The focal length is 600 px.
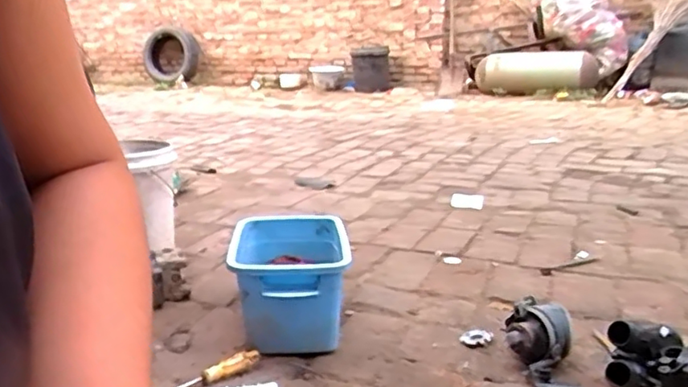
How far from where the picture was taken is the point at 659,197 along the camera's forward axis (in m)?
1.99

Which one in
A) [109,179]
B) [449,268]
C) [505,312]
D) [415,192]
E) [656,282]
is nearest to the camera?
[109,179]

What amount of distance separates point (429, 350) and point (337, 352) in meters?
0.15

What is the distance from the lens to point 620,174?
239.8 cm

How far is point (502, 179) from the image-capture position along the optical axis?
225.5cm

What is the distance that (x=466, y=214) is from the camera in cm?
181.9

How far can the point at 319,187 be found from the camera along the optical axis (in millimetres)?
2118

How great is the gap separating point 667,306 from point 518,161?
4.934 ft

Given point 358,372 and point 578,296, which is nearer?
point 358,372

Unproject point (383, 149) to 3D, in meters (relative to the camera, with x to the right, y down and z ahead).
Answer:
(0.185, -0.206, 2.841)

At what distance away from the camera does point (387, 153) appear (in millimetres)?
2744

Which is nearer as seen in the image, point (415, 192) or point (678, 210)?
point (678, 210)

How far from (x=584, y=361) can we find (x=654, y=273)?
44.9 centimetres

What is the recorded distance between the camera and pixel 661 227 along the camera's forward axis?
1.65m

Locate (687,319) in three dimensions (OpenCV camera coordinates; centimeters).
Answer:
(59.9, 22.1, 107.7)

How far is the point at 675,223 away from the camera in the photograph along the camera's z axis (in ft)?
5.46

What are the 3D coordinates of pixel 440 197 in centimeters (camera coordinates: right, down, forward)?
(31.8, 1.4, 201.9)

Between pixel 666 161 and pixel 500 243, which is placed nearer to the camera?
pixel 500 243

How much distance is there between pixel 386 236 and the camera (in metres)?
1.62

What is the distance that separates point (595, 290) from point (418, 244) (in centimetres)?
45.2

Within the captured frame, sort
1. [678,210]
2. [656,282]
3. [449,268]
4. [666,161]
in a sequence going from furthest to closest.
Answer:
1. [666,161]
2. [678,210]
3. [449,268]
4. [656,282]

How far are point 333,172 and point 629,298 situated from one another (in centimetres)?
127.5

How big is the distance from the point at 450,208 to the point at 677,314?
84.1cm
